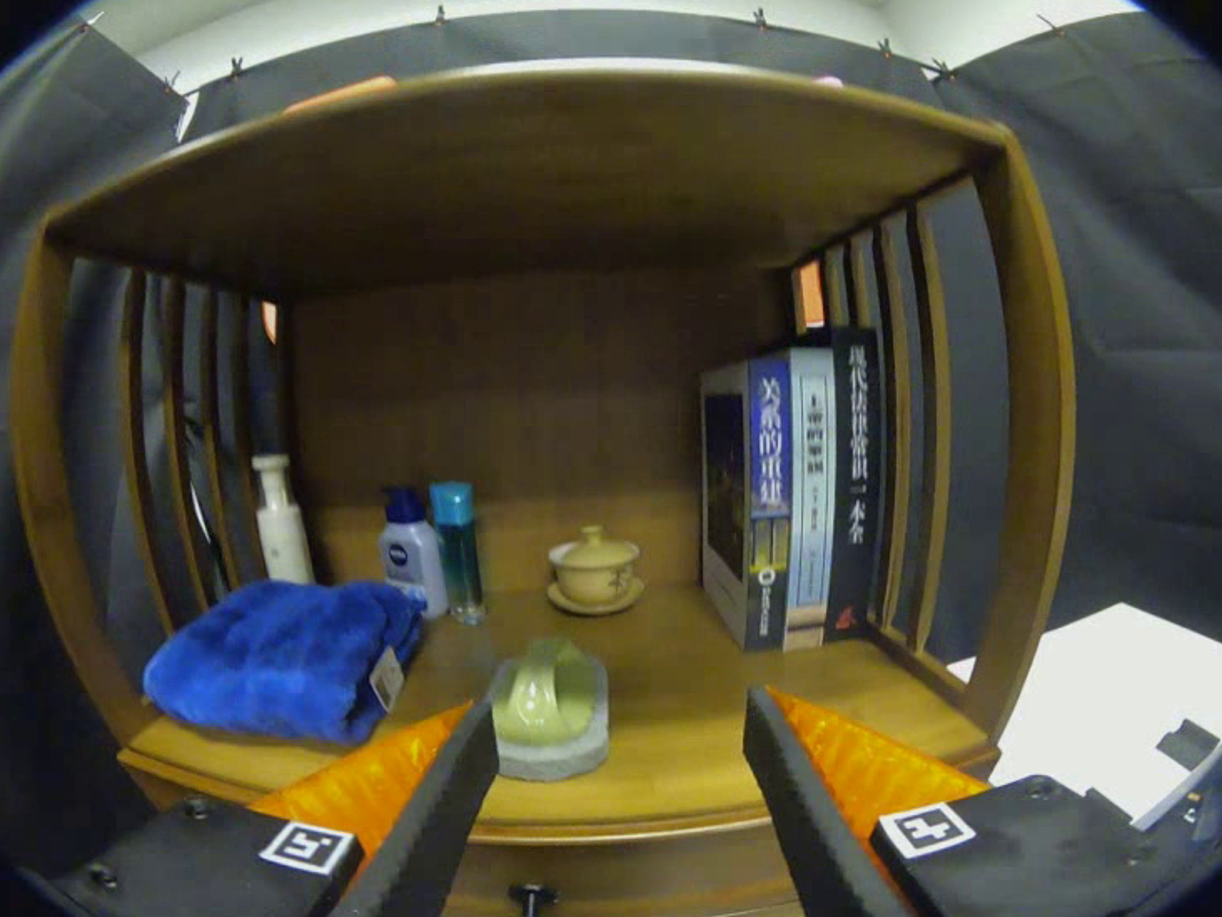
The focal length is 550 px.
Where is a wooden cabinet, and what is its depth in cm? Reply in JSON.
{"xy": [531, 182], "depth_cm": 30.6}
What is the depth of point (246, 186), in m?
0.22
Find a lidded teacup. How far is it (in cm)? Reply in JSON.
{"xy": [595, 567], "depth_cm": 49.4}
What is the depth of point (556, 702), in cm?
29.0
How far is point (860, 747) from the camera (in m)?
0.10
